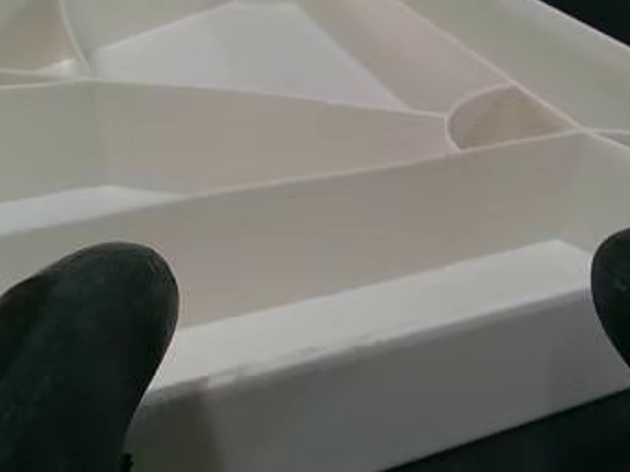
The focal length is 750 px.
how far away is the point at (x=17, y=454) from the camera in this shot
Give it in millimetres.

approx. 63 mm

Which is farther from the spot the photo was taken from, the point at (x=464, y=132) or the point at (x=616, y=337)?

the point at (x=464, y=132)

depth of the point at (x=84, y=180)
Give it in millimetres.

approx. 192 mm

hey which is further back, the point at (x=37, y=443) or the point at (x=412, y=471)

the point at (x=412, y=471)

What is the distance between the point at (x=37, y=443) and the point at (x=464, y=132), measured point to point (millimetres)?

approx. 151 mm

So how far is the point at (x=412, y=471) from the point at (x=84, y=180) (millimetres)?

approx. 109 mm

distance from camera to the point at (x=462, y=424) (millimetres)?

approx. 142 mm

